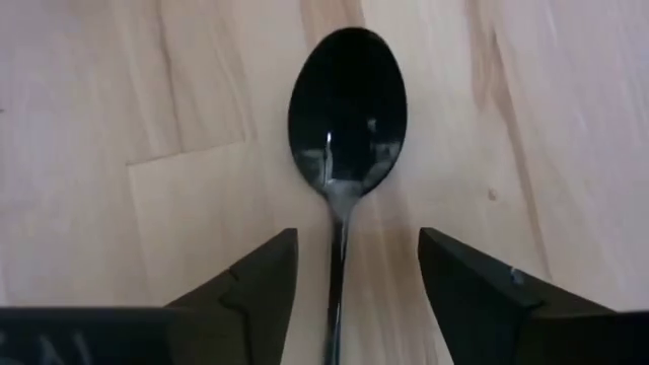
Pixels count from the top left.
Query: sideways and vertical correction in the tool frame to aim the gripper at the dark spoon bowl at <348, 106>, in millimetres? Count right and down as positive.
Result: [-3, -42]
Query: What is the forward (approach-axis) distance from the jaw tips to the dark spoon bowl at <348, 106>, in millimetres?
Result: 10
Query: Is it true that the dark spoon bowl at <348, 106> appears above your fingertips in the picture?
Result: yes
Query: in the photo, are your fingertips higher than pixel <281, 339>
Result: yes
